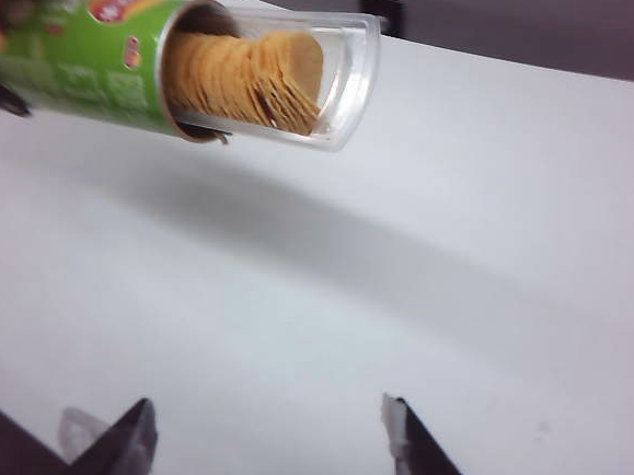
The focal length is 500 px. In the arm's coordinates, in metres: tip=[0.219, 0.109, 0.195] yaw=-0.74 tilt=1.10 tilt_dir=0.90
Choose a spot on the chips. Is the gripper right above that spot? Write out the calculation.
Chips: pixel (246, 76)
Spot straight below the gripper: below the image
Error right in the image: about -0.031 m
Error up in the image: about 0.138 m
Image right, in the arm's axes = (cos(yaw), sin(yaw)) = (cos(-0.74), sin(-0.74)) = (0.738, -0.674)
Image up, in the arm's axes = (-sin(yaw), cos(yaw)) = (0.674, 0.738)
Move = error right * image right + error up * image up = -0.031 * (0.738, -0.674) + 0.138 * (0.674, 0.738) = (0.070, 0.123) m
Target = tip + move = (0.219, 0.109) + (0.070, 0.123) = (0.289, 0.232) m
Distance to move = sqrt(0.070^2 + 0.123^2) = 0.142 m
Lined up (within 0.02 m)? 0.142 >= 0.02, so no
